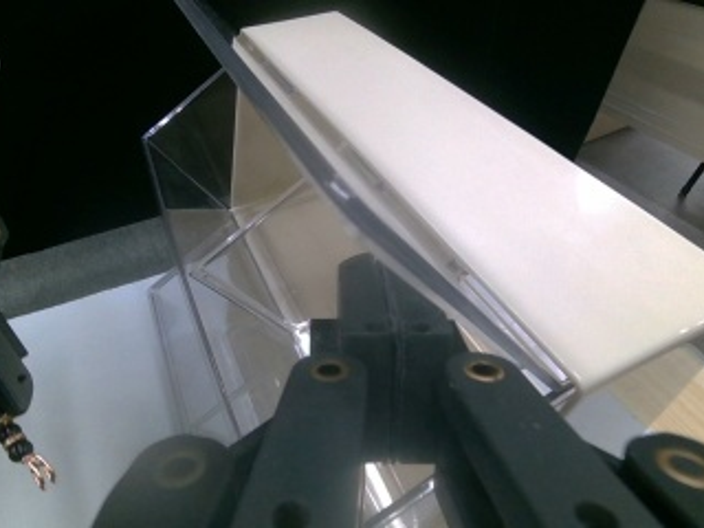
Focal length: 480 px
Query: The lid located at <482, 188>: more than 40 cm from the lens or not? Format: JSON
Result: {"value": false}
